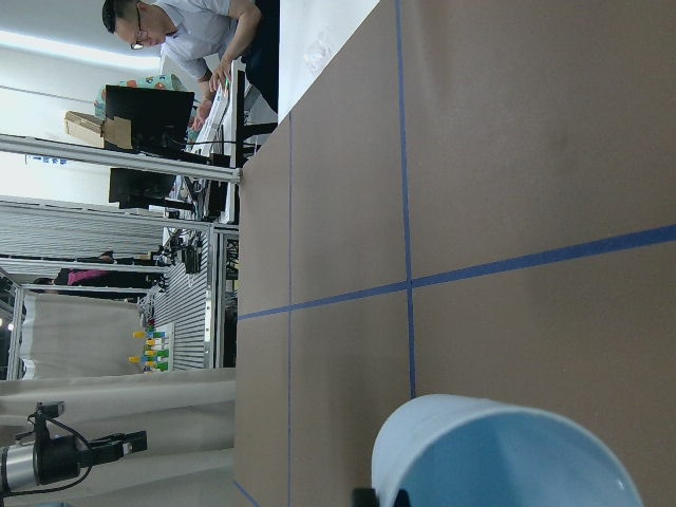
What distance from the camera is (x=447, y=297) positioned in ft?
1.722

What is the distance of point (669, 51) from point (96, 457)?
0.868m

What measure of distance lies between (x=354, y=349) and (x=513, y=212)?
353mm

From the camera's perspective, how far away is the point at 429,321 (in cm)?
55.3

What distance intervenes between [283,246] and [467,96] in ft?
1.803

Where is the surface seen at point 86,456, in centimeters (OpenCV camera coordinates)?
(-38.7, 31.5, 74.5)

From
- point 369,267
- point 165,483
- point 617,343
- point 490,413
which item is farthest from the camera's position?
point 165,483

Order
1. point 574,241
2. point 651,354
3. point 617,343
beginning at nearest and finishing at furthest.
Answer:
point 651,354 → point 617,343 → point 574,241

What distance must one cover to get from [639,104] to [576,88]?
0.201 ft

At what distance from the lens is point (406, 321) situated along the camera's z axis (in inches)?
23.36

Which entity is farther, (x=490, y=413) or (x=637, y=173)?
(x=637, y=173)

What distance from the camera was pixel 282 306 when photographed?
977 millimetres

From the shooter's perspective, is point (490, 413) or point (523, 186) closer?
point (490, 413)

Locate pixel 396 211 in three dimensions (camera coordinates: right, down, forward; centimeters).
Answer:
(7.5, -5.1, 62.7)

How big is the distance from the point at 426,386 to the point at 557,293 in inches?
8.39

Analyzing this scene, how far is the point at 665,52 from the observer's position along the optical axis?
32.6cm

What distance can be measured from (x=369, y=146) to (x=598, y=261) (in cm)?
41.0

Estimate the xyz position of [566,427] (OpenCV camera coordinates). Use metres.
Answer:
(0.087, 0.067, 0.185)

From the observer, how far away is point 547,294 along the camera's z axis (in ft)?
1.325

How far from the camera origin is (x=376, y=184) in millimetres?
684

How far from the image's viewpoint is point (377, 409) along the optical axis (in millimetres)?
647

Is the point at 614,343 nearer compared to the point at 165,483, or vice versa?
the point at 614,343

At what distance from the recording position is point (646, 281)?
328mm
